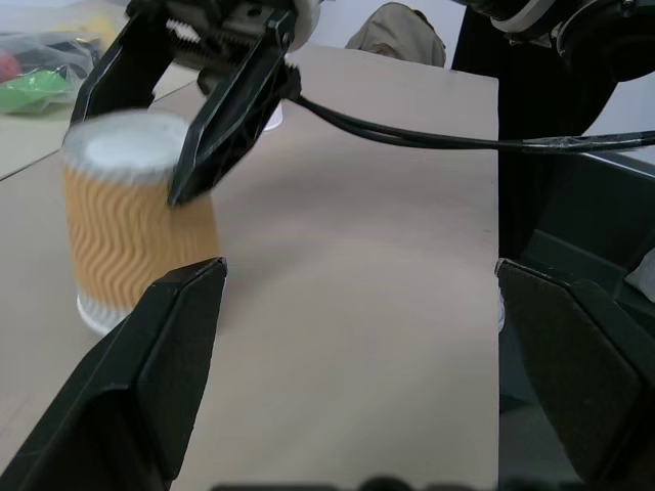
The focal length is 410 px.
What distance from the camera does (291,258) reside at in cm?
27.0

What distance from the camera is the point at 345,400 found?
0.196 m

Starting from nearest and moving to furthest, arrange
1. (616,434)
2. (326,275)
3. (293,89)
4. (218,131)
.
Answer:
(616,434) → (218,131) → (293,89) → (326,275)

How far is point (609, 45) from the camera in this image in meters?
0.250

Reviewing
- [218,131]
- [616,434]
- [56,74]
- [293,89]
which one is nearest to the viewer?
[616,434]

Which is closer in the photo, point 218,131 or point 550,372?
point 550,372

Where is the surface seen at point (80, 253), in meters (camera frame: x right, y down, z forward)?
(-0.105, 0.002, 0.169)

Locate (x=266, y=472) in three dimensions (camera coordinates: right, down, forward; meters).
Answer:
(-0.026, 0.094, 0.167)

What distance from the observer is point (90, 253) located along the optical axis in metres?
0.166

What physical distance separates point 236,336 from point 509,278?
160 mm

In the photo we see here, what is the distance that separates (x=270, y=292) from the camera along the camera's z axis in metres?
0.245

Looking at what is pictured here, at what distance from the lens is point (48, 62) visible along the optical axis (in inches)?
15.75

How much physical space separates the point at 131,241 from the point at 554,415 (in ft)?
0.502

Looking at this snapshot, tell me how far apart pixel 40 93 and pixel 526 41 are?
424mm

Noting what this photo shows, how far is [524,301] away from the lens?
88 millimetres

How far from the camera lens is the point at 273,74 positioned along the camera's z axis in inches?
6.40

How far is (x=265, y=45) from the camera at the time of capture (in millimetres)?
165

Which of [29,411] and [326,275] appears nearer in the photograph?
[29,411]

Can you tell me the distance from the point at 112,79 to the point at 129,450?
16.9 centimetres

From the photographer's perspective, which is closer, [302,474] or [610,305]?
[610,305]

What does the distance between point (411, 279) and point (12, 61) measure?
43.1 cm

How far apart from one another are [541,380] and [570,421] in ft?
0.034

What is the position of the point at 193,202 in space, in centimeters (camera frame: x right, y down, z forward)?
(-5.5, -1.9, 16.6)
